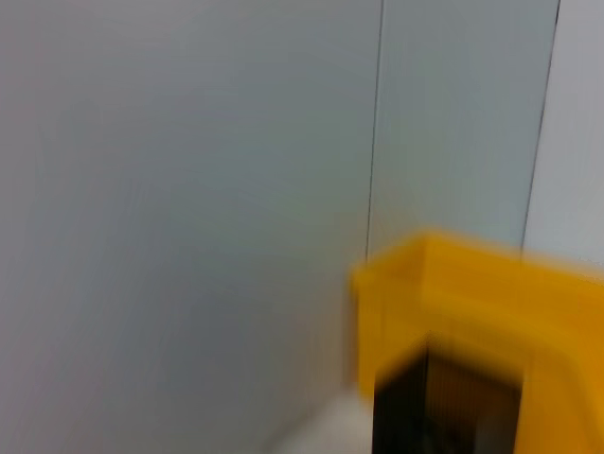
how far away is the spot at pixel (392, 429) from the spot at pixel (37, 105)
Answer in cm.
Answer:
28.3 cm
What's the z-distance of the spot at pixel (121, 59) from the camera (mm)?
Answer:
It's 334 mm away.
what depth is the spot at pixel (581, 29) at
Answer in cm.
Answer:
Roughly 80.5 cm from the viewpoint.
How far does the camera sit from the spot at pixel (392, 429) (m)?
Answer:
I'd say 0.416 m.
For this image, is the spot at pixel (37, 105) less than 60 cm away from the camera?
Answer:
Yes
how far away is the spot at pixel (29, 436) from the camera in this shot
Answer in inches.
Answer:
Approximately 13.3 in.
